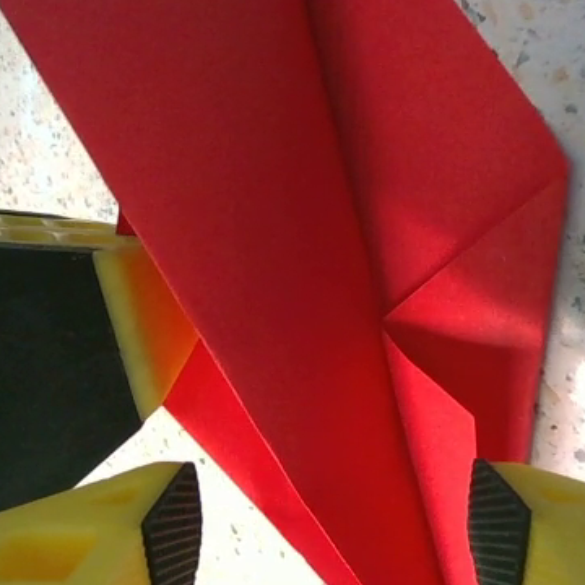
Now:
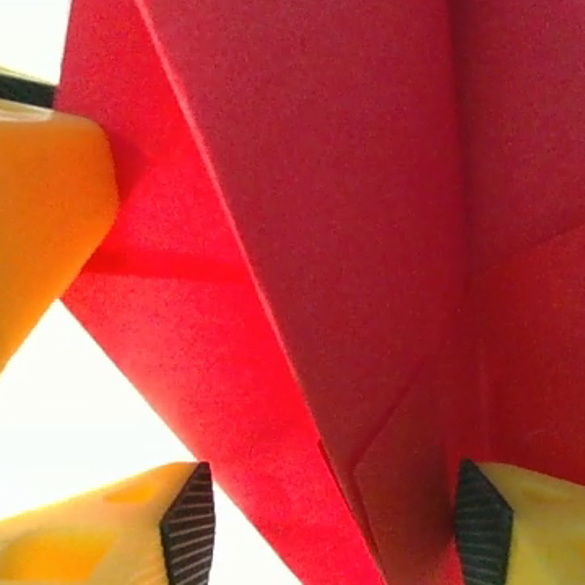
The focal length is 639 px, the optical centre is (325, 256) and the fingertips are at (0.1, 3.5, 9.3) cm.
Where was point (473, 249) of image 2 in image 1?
[376, 303]
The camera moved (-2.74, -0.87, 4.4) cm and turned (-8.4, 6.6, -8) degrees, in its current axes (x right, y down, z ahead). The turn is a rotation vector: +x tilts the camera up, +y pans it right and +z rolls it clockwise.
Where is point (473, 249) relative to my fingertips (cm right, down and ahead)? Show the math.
In image 1: (376, 303)
Lens distortion: small
Without the rotation = (376, 303) rotated by (8.4, -6.6, 8) degrees = (302, 211)
Disparity in x = 302 − 473 = -171 px
Pixels from centre = 302 − 325 = -23 px
Depth = (focal length × move right − pixels from centre × move ahead) / disparity = (639 × (-2.74) − (-23) × 4.4) / (-171) = (-1750.86 − (-101.2)) / (-171) = -1649.66 / (-171) = 9.6 cm
Right of the camera = (x − centre x) × depth / focal length = (473 − 325) × 9.6 / 639 = 2.2 cm
Down from the camera = (y − centre y) × depth / focal length = (249 − 256) × 9.6 / 639 = -0.1 cm
Offset = (right, down, depth) − fingertips = (2.2, -0.1, 9.6) − (0.1, 3.5, 9.3) = (2.1, -3.6, 0.3) cm
If I closed now, would that point be between the fingertips? no
